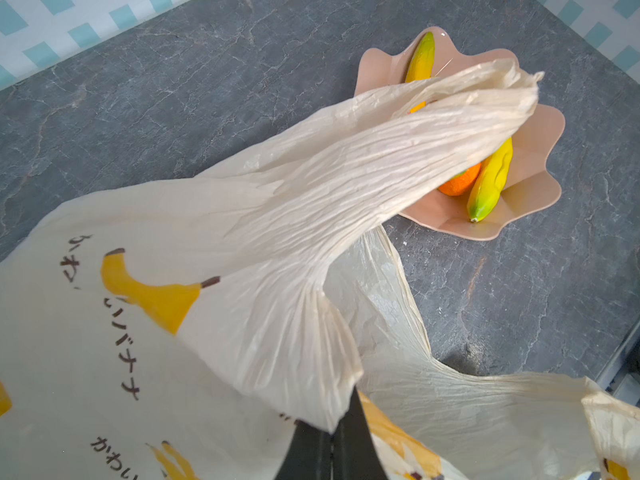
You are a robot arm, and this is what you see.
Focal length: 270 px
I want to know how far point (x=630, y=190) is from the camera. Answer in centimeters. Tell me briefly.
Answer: Looking through the camera, point (x=630, y=190) is about 34.9 cm away.
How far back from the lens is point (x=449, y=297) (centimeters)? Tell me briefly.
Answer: Measured from the camera, point (x=449, y=297) is 30.2 cm away.
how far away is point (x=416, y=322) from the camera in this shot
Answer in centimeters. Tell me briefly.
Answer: From the lens, point (x=416, y=322) is about 29.1 cm away.
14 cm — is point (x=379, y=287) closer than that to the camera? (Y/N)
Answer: N
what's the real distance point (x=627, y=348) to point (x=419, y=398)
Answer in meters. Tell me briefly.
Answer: The 3D distance between point (x=627, y=348) and point (x=419, y=398) comes to 0.250 m.
